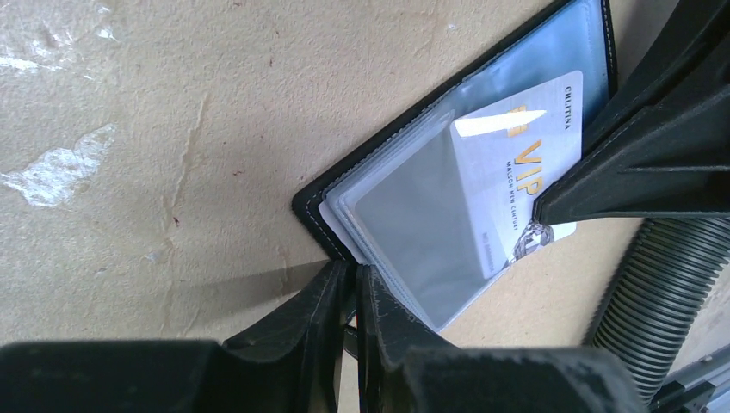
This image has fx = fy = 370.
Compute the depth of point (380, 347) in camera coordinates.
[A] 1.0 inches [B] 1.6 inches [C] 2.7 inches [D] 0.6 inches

[C]

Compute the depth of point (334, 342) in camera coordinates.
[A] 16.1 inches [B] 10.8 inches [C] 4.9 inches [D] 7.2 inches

[C]

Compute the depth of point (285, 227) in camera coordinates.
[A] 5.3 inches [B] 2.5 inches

[A]

